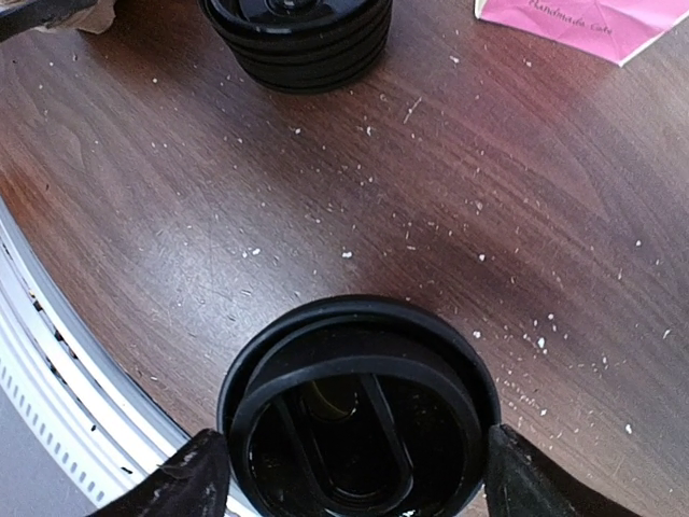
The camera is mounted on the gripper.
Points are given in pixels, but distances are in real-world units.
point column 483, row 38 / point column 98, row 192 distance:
0.272m
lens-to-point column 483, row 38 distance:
0.188m
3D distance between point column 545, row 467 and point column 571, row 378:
0.149m
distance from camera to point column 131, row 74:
0.208m
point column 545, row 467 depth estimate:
0.065m
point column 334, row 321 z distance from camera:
0.096m
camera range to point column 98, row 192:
0.209m
